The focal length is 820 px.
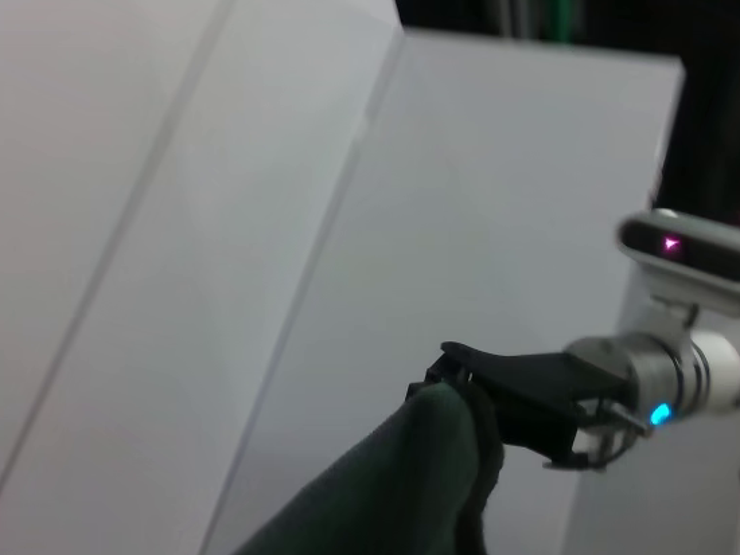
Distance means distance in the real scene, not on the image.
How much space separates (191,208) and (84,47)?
0.191 meters

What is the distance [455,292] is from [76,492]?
0.484 m

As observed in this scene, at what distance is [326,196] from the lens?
975 millimetres

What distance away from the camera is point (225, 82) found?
735mm

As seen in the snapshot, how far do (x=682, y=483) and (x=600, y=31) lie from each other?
1.345 meters

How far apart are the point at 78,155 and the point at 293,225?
0.354 m

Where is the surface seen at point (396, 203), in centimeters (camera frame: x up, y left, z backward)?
(8.9, -3.1, -99.0)

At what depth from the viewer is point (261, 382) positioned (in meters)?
0.931

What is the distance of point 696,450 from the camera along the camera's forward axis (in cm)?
134.1

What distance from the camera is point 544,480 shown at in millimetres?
902

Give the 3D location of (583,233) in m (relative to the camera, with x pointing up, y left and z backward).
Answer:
(0.051, -0.246, -0.964)

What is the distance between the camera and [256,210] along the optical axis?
0.833m

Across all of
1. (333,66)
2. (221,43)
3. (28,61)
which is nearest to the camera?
(28,61)

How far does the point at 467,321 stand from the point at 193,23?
18.07 inches

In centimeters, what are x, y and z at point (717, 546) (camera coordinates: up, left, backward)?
(-41.0, -52.7, -126.8)

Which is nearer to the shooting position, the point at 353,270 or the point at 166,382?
the point at 166,382

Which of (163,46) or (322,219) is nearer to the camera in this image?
(163,46)

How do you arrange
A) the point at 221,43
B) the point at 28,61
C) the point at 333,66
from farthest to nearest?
the point at 333,66, the point at 221,43, the point at 28,61

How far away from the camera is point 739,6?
6.748 ft

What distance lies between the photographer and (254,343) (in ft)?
2.928

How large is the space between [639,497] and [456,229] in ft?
2.146

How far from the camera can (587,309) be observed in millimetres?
947
